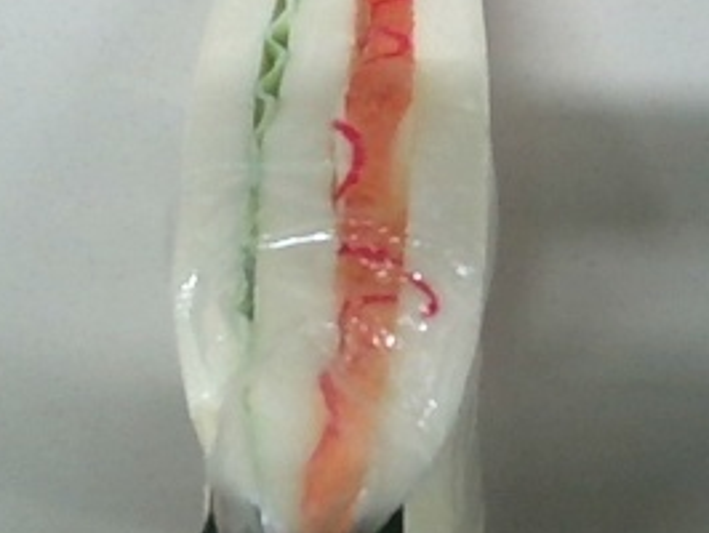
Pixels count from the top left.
Give me the depth of the spot at pixel (702, 267).
a. 16.7 centimeters
b. 23.6 centimeters
-> b.
Estimate the real-world distance between the spot at pixel (702, 267) and the spot at pixel (641, 478).
a. 5.6 centimeters
b. 10.1 centimeters
-> a.
At what distance from the camera does the spot at pixel (550, 219) appear?
a. 13.0 centimeters
b. 7.1 centimeters
c. 23.7 centimeters
-> c.
